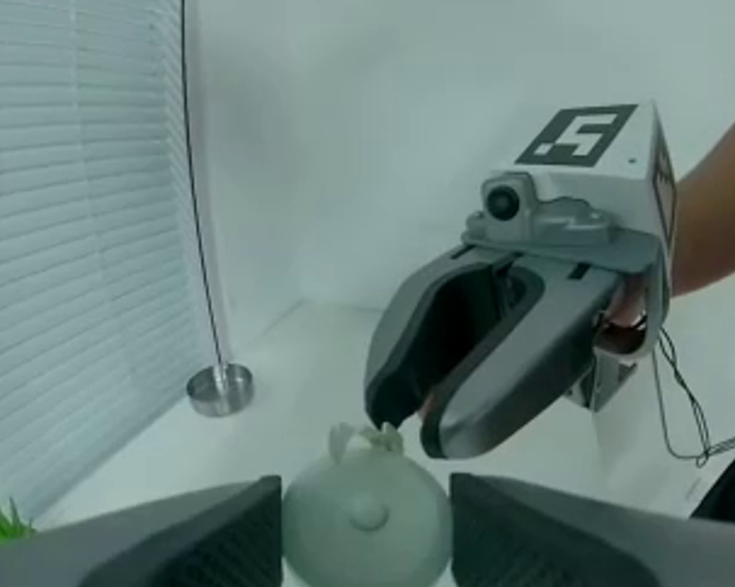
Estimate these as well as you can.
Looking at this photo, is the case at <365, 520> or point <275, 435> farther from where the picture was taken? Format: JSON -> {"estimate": "point <275, 435>"}
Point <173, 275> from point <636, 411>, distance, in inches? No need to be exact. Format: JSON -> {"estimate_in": 35}
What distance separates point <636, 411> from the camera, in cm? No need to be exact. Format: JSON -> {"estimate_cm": 62}
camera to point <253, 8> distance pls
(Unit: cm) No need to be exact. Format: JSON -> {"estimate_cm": 53}
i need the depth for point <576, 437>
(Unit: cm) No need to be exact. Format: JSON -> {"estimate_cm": 43}
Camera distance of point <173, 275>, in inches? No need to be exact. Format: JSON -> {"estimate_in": 21}
